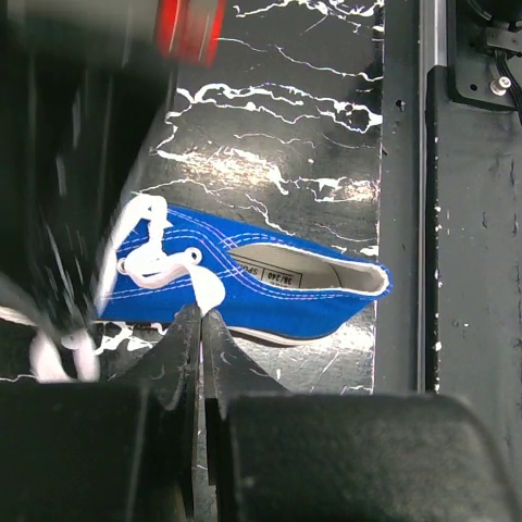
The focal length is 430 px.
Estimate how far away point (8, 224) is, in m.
0.083
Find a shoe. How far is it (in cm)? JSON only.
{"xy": [282, 290], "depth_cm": 21.4}
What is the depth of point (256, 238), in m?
0.224
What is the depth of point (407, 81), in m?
0.351
